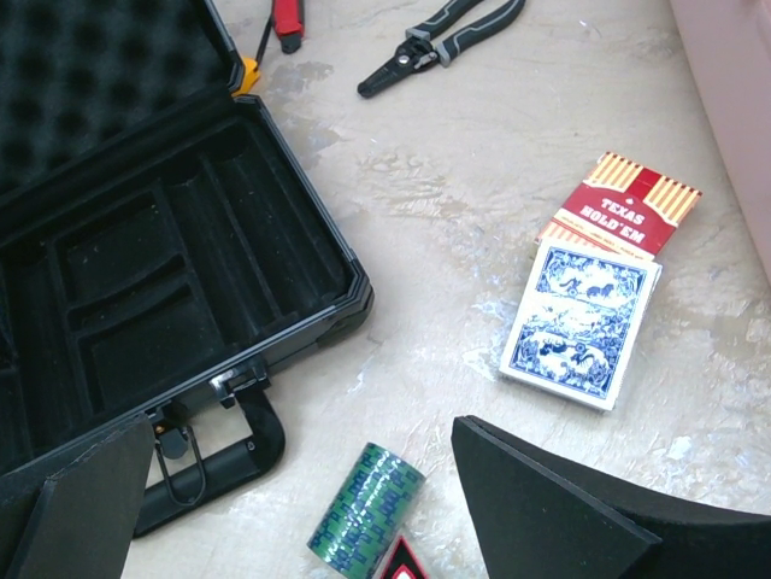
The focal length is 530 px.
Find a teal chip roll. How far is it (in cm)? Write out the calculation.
Position in the image: (365, 507)
Edge pixels: (337, 495), (397, 531)
Apparent size = √((397 − 337)² + (531 − 495)²) = 70 px
Physical size ≈ 3.7 cm
Depth = focal length × physical size ÷ apparent size = 530 × 3.7 ÷ 70 = 28.0 cm
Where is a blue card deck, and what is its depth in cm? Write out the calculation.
Position in the image: (580, 323)
Edge pixels: (555, 392), (603, 249)
Apparent size = √((603 − 555)² + (392 − 249)²) = 151 px
Physical size ≈ 9.0 cm
Depth = focal length × physical size ÷ apparent size = 530 × 9.0 ÷ 151 = 31.6 cm
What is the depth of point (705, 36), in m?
0.356
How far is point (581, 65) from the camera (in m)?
0.424
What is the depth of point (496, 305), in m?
0.354
